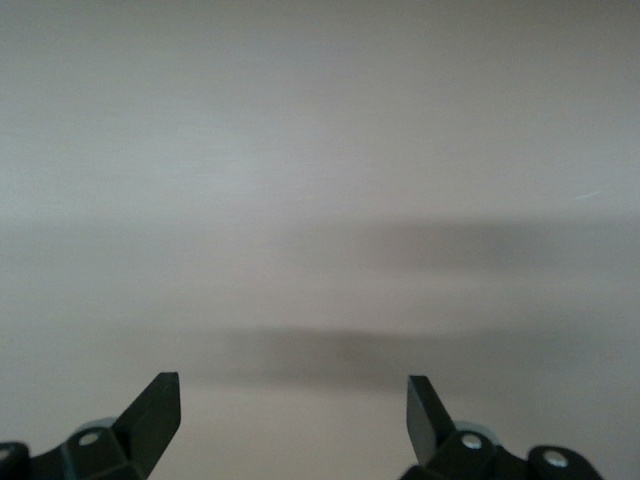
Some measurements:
Q: Tell me the distance from the camera to the spot at (400, 303). A rough figure will do. Tell me briefly.
A: The spot at (400, 303) sits 23 centimeters from the camera.
Q: Report the depth value at the spot at (407, 18). A rough figure will do. Use a full sentence.
A: The spot at (407, 18) appears at a camera distance of 21 centimeters.
Q: Work out how far the spot at (575, 205) is from the camera's viewpoint. A rough figure will do. Use a full sentence.
A: The distance from the camera to the spot at (575, 205) is 21 centimeters.
Q: Which is the more faraway one, the spot at (178, 215) or the spot at (147, 426)? Use a full sentence.
A: Comparing the spot at (147, 426) and the spot at (178, 215), the more distant object is the spot at (178, 215).
Q: Is distance camera to the spot at (113, 28) smaller than 10 centimeters? Write 1 for yes and 0 for no.
A: 0
Q: The spot at (84, 237) — depth? A rough figure will do. Use a full sentence.
A: Measured from the camera, the spot at (84, 237) is 25 centimeters away.
Q: I'm wondering how far the spot at (84, 237) is from the spot at (147, 426). A rough figure will do. Use a full sentence.
A: A straight line from the spot at (147, 426) to the spot at (84, 237) would be 17 centimeters long.
Q: How far is the spot at (575, 205) to the spot at (407, 18)? A rough figure will do. Use a full sentence.
A: The segment joining the spot at (575, 205) and the spot at (407, 18) has a length of 14 centimeters.
